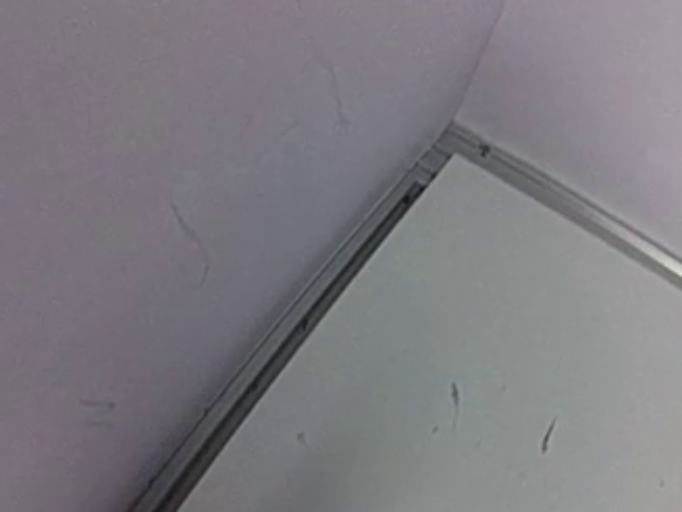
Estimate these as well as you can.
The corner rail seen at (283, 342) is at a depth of 42 centimeters.
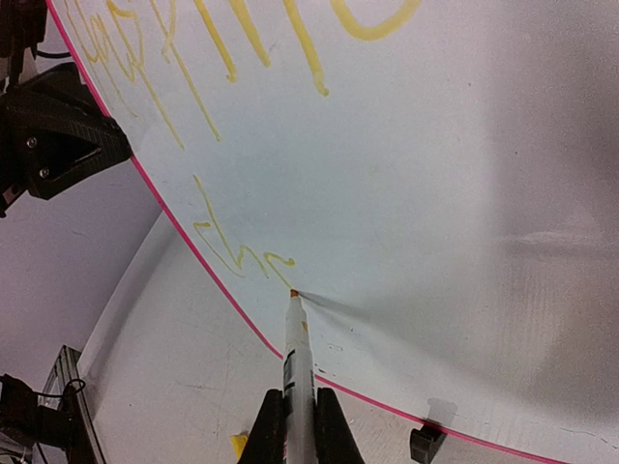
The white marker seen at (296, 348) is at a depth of 11 centimeters.
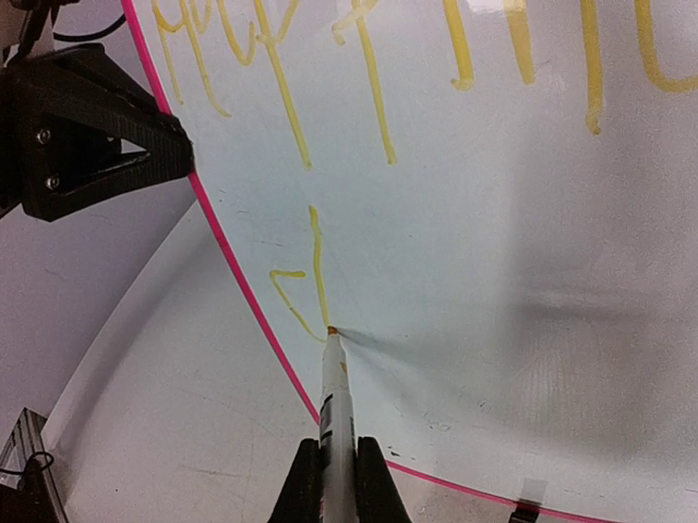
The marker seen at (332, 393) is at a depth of 11 centimeters.
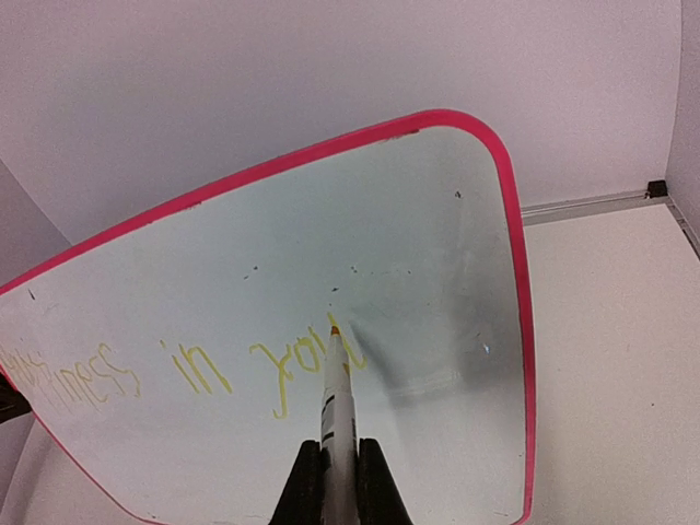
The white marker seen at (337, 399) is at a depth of 11 centimeters.
